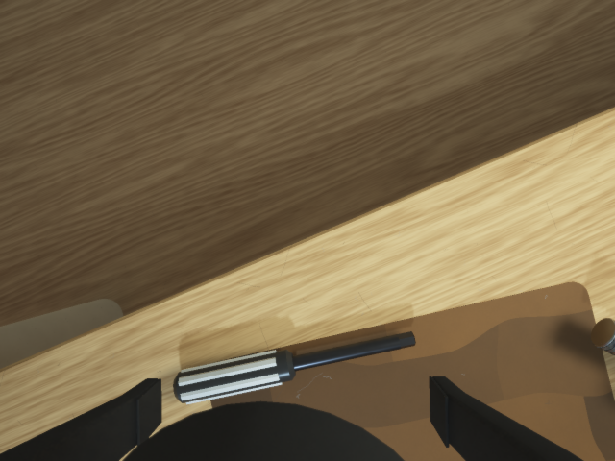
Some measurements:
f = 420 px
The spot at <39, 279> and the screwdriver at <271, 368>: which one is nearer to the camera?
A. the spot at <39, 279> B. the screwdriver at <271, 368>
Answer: B
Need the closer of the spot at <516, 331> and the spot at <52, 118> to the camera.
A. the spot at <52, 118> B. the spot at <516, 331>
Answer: B
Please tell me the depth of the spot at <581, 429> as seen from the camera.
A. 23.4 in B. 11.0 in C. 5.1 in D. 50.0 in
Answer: B
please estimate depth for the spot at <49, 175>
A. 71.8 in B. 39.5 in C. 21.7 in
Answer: B
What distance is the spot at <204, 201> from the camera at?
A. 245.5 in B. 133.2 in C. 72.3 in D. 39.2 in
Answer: D
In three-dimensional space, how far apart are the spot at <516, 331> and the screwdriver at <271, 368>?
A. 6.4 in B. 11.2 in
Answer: A
